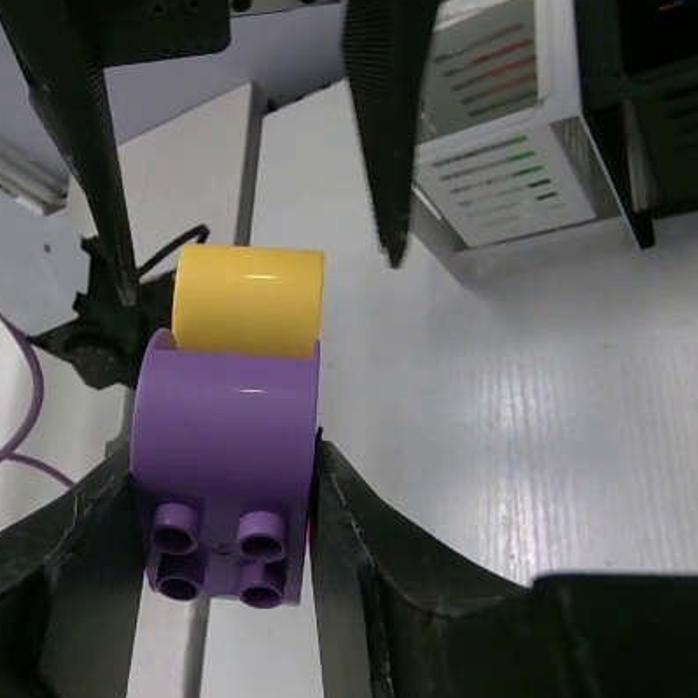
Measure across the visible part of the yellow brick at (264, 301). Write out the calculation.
True span ≈ 3.1 cm
Opposite edges: (173, 295), (320, 305)
Span in pixels = √((320 − 173)² + (305 − 295)²) = 147 px
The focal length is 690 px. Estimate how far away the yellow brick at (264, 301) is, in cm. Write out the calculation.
Distance from the camera = focal length × true span / span in pixels = 690 × 3.1 / 147 = 14.6 cm
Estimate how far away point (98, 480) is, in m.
0.117
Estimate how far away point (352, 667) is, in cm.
7.6
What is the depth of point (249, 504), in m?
0.121
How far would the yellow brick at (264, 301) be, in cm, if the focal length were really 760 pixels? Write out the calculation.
Distance from the camera = focal length × true span / span in pixels = 760 × 3.1 / 147 = 16.0 cm
